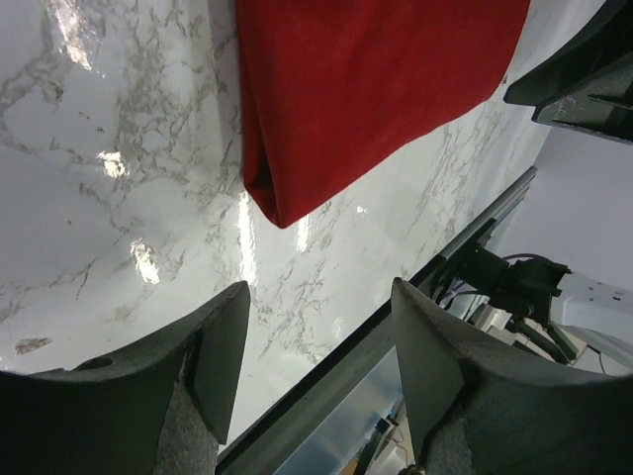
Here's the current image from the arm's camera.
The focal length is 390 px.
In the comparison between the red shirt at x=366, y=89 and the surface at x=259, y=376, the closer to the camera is the red shirt at x=366, y=89.
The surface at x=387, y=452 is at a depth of 108.3 cm.
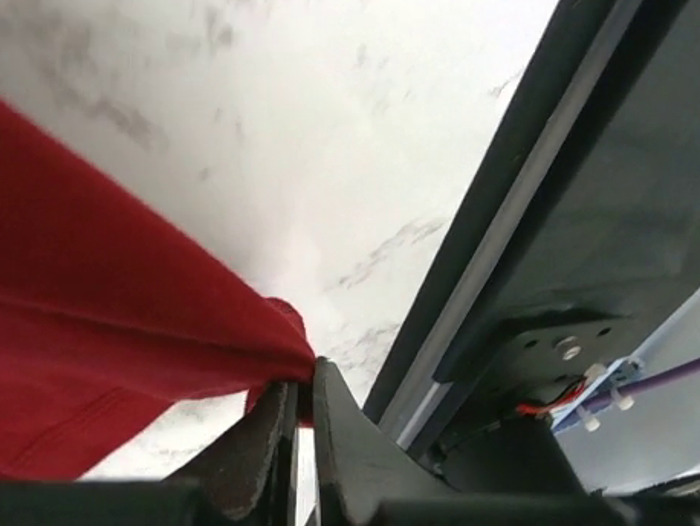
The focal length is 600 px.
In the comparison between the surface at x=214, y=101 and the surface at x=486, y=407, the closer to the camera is the surface at x=214, y=101.
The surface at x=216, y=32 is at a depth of 12.4 cm.
